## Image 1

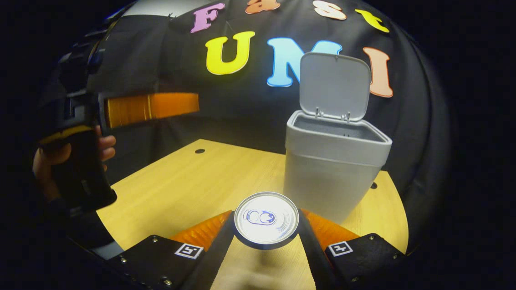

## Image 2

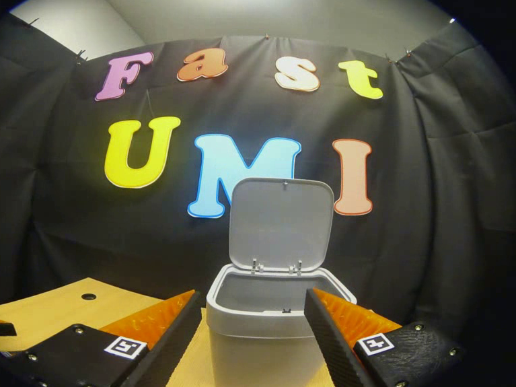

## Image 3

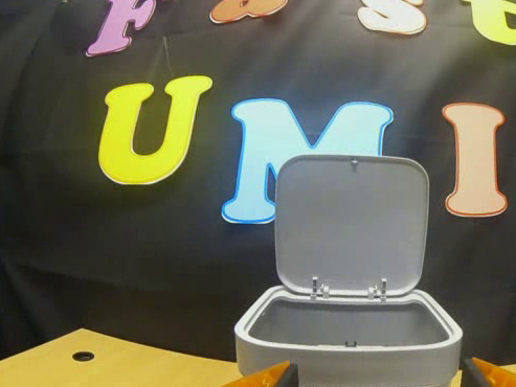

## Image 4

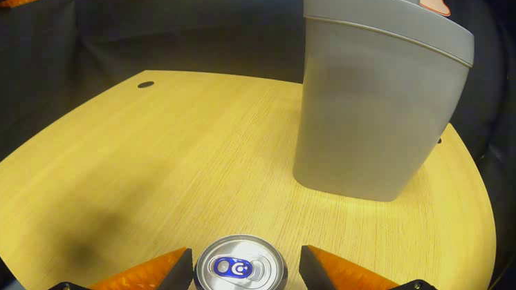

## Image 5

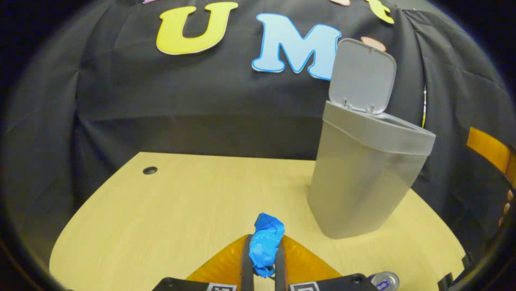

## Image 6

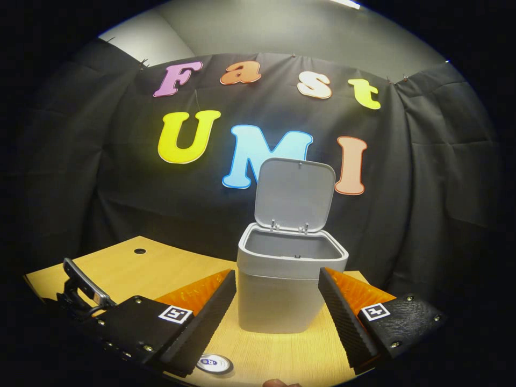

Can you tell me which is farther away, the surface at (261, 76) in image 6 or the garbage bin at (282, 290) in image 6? surface at (261, 76) in image 6
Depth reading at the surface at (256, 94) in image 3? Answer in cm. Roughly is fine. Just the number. 74
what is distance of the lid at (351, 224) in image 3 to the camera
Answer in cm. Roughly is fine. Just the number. 40
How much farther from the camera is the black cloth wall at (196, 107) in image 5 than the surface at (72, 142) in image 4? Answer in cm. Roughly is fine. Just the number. 27
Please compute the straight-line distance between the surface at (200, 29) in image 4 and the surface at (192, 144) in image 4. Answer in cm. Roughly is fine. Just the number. 47
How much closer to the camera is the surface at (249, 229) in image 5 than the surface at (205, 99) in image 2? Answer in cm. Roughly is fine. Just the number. 33
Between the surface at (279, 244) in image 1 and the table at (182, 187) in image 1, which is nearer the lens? surface at (279, 244) in image 1
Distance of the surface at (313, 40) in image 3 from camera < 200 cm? Yes.
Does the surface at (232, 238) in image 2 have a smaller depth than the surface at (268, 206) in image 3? Yes.
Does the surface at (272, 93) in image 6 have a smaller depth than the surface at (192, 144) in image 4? No.
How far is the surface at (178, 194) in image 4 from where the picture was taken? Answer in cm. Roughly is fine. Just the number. 28
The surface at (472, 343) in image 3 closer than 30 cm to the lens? No.
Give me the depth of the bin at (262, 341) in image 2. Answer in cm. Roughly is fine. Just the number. 21
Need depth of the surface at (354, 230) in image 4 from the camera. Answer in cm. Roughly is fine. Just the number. 25
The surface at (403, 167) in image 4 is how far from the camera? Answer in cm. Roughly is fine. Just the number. 24
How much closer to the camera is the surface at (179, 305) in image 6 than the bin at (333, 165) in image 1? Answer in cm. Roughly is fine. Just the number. 14
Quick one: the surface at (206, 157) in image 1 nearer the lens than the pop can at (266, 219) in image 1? No.
